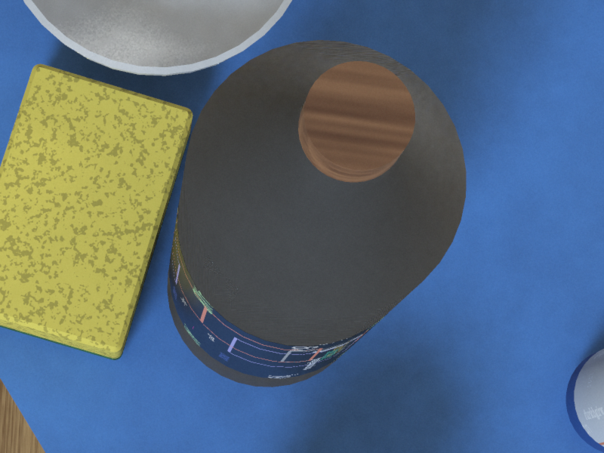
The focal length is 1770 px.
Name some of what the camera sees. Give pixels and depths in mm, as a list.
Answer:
- bottle (309,208): 503 mm

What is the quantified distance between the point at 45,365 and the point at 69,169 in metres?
0.09

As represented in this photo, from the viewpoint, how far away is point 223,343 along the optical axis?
0.67 metres

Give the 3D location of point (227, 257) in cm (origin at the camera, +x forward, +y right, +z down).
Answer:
(53.6, -2.3, 0.9)

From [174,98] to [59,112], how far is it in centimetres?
6.2

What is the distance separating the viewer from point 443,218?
0.54 m

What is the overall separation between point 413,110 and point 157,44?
12.78 inches

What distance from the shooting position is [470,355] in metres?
0.78

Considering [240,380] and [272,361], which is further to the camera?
[240,380]

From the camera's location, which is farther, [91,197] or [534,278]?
[534,278]

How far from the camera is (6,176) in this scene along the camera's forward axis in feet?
2.43

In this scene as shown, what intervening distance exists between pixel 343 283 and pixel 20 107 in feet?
0.87

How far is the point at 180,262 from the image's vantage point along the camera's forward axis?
2.093 feet

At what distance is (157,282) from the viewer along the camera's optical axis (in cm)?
77.2

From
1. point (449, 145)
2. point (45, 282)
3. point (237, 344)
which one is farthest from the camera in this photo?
point (45, 282)

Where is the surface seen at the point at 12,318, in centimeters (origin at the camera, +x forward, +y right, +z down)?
(73.0, -11.9, 3.8)

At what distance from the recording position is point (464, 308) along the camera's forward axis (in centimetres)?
78.4

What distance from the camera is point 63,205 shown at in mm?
740
